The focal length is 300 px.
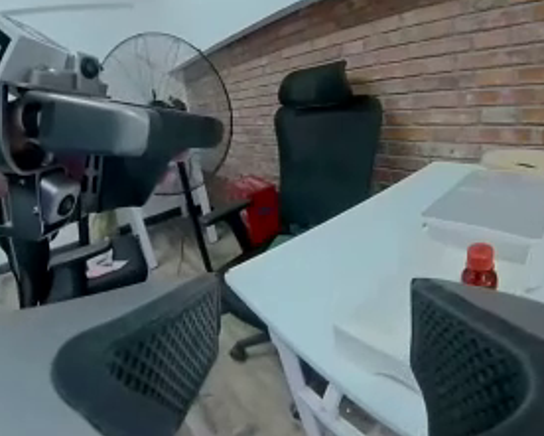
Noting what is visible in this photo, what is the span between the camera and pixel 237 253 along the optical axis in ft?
7.58

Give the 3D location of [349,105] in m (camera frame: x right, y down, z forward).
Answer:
(0.291, -0.416, 1.038)

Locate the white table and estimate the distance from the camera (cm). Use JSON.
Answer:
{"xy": [312, 267], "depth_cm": 56.9}

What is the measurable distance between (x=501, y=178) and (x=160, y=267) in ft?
7.53

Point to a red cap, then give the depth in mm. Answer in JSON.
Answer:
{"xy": [479, 267], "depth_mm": 298}

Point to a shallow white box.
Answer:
(387, 330)

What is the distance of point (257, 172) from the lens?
2.08 meters

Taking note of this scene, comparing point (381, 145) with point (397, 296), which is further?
point (381, 145)

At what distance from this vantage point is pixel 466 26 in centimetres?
67.1

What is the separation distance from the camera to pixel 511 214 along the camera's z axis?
39.6 cm

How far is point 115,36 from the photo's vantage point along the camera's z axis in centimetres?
239.0

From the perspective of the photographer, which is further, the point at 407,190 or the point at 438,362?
the point at 407,190

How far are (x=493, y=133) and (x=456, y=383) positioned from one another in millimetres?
978

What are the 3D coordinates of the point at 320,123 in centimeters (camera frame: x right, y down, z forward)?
(19.2, -37.7, 114.8)

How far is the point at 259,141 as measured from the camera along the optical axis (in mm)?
1909

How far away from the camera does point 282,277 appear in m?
0.56

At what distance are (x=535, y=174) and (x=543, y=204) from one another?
0.15 metres

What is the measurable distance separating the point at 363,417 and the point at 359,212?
44.6 cm

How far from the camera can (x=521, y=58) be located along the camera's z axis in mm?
588

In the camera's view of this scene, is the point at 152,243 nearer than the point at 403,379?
No
